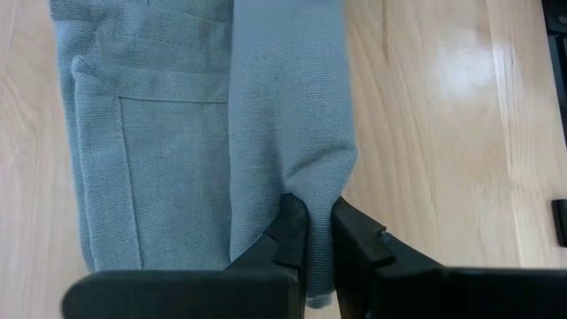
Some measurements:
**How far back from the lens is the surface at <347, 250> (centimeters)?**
7.2

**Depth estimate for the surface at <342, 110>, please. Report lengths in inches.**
4.0

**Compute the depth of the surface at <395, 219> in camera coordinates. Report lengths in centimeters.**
13.5

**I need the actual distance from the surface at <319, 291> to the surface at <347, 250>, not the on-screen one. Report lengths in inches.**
0.7

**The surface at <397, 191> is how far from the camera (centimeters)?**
13.7

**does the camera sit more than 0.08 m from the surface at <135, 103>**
yes

